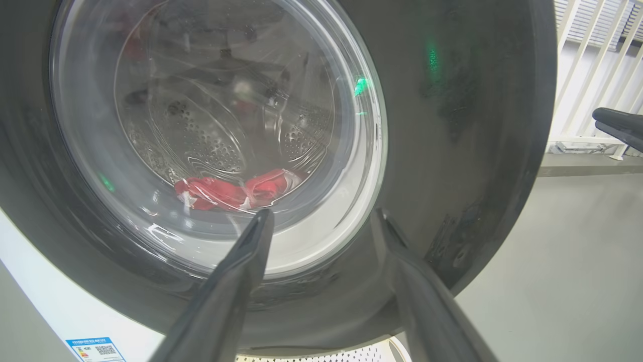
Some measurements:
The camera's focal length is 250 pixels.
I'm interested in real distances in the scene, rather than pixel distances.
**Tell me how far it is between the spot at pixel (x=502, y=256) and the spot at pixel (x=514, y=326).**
26.9 centimetres

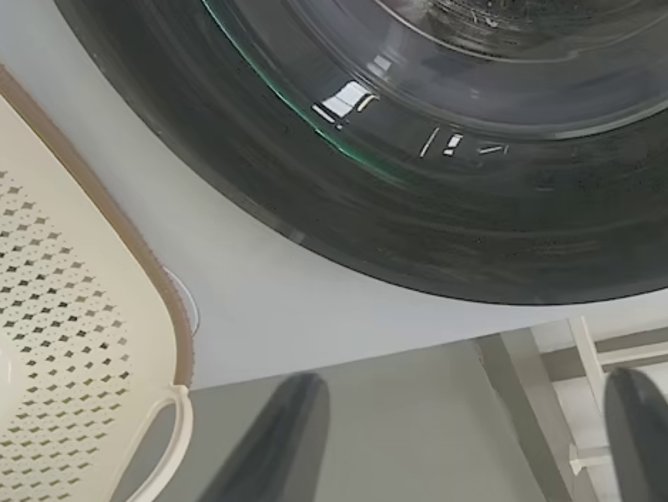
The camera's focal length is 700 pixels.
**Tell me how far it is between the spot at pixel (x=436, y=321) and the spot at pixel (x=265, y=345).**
13.9 centimetres

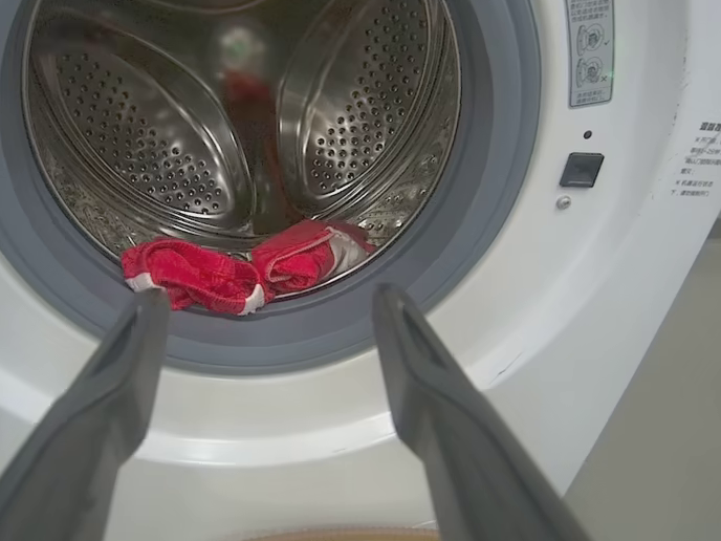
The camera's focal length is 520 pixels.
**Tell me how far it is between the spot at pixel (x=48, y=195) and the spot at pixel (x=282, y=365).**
20.1 centimetres

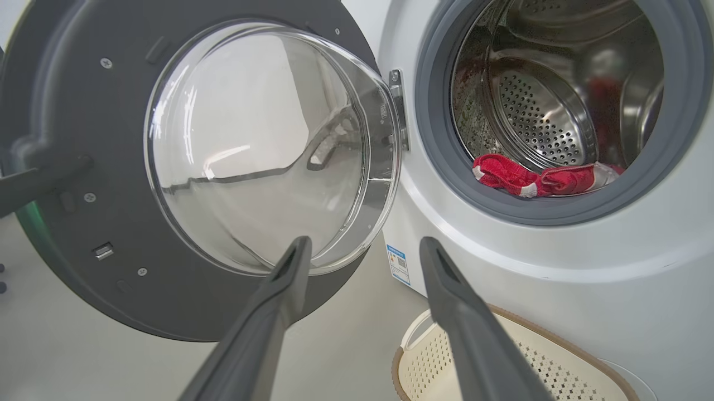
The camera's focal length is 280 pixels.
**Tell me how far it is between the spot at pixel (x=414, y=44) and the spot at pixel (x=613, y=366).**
53.3 centimetres

